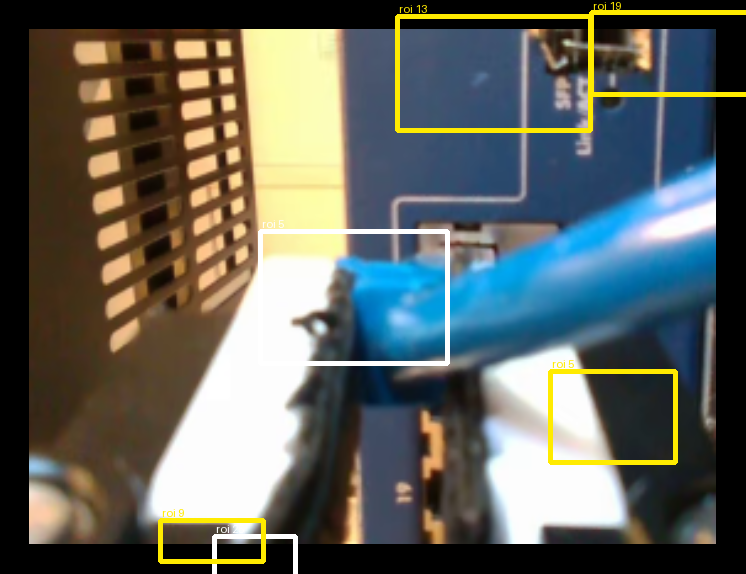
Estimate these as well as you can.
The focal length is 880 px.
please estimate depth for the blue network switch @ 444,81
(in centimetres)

11.8

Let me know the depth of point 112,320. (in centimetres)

40.0

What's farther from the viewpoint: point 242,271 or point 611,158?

point 242,271

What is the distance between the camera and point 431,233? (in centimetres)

12.3

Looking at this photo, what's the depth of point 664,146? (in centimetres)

11.4

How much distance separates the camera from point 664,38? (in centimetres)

11.1

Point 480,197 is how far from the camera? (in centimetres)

12.0

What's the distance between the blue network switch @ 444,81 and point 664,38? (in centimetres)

2.9

